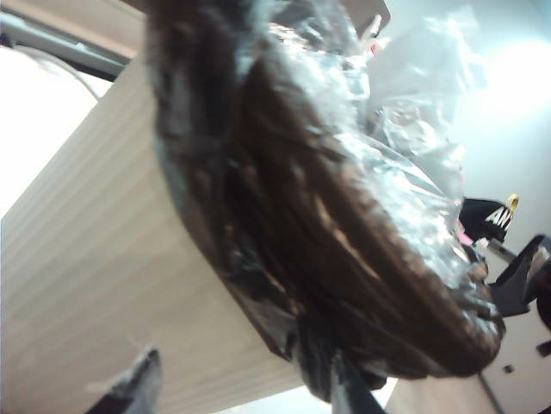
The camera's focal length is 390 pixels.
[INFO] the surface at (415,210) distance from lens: 149 mm
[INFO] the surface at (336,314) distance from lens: 121 mm
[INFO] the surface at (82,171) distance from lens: 151 mm
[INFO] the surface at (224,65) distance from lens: 101 mm
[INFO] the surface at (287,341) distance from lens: 122 mm
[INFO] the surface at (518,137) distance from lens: 4504 mm
